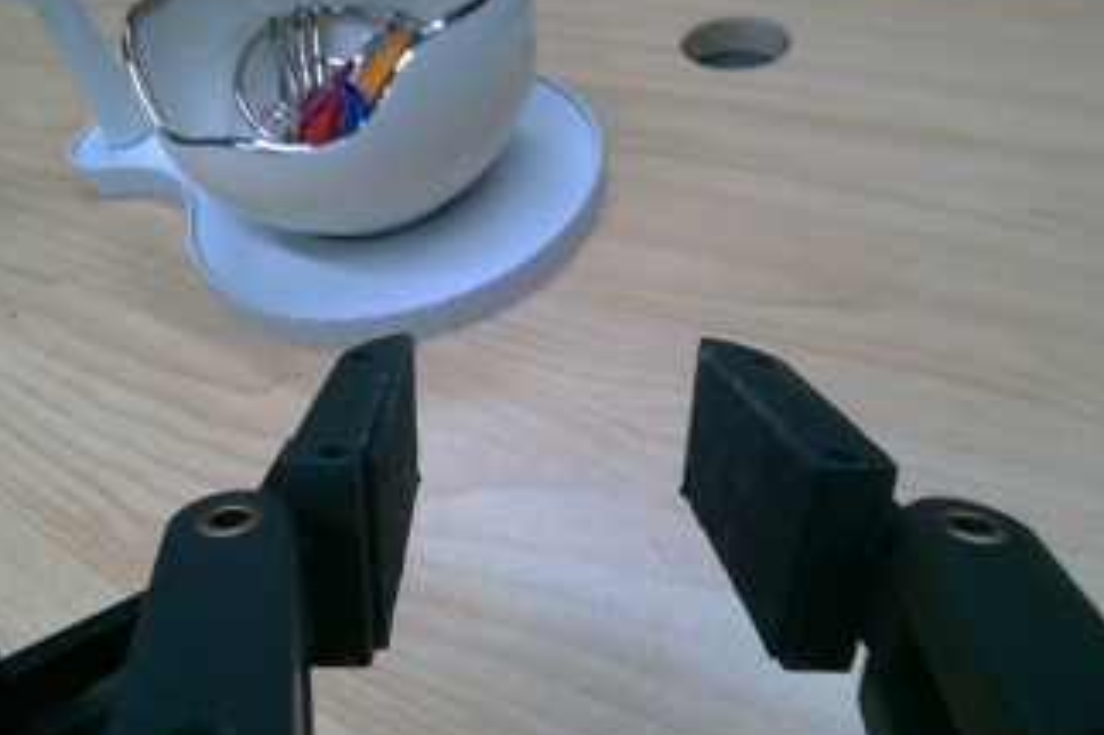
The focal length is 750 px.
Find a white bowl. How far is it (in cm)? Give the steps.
Position in the image: (357, 186)
Edges: (145, 99), (521, 99)
Apparent size = 521 - 145 = 376 px
Real size ≈ 12.2 cm
Distance = focal length × real size / apparent size = 750 × 12.2 / 376 = 24.3 cm
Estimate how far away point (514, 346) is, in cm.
24.8
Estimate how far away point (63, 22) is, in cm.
30.3
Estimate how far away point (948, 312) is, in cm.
23.1
